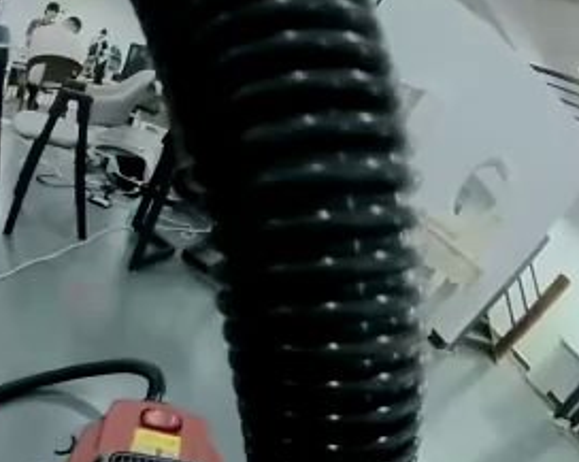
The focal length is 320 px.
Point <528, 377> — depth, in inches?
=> Roughly 136.4 inches.
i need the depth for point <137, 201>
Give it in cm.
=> Its depth is about 213.7 centimeters.
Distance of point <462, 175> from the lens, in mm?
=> I'd say 2868 millimeters.
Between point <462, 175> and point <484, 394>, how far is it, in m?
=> Best guess: 1.965 meters.
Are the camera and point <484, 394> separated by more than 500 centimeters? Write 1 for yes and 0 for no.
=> 0
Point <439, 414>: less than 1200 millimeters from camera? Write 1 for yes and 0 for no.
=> 0
